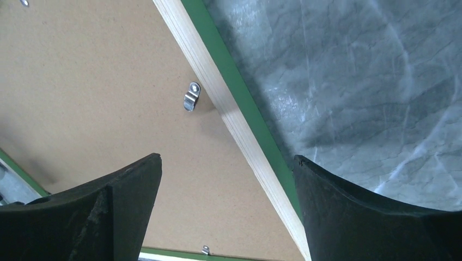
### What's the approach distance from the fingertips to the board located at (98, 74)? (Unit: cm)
about 7.2 centimeters

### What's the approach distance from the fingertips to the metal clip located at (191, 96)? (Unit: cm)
about 4.1 centimeters

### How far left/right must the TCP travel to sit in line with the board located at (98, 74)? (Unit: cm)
10.4 centimeters left

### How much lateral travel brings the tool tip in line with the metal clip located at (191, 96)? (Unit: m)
0.025 meters left

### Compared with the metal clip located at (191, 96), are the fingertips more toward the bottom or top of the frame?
bottom

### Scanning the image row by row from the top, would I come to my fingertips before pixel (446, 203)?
yes

